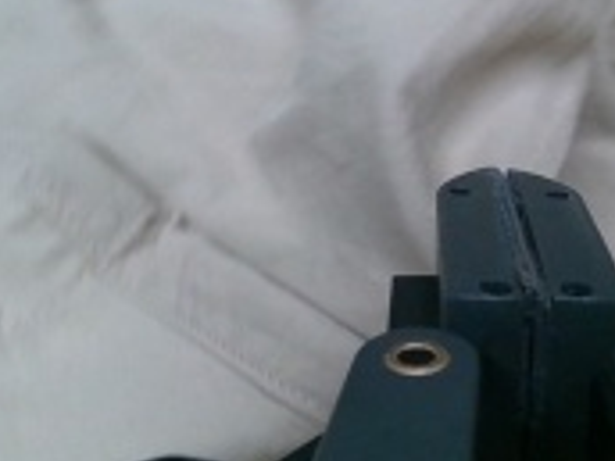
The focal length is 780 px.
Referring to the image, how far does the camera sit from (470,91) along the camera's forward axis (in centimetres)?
17.5

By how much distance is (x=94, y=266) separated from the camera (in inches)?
7.04

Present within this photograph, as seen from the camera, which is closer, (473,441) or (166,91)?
(473,441)

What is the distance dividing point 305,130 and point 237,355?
0.053 m

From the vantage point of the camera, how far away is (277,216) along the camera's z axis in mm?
176

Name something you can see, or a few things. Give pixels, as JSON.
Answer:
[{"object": "shorts", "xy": [273, 51]}]

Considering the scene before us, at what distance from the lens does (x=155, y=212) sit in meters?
0.183

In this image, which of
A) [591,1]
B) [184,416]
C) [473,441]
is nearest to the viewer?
[473,441]

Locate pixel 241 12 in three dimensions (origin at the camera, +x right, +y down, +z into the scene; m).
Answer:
(-0.016, -0.057, 0.207)

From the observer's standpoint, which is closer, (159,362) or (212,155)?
(159,362)

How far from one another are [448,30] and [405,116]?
0.91 inches

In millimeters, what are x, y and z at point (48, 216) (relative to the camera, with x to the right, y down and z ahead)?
(-56, -3, 184)

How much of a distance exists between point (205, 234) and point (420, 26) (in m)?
0.067

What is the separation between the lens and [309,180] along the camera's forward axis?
17.7 centimetres

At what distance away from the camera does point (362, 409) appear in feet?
0.220

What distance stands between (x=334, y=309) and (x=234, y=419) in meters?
0.030

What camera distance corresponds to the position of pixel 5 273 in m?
0.180

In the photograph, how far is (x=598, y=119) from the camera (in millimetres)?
184
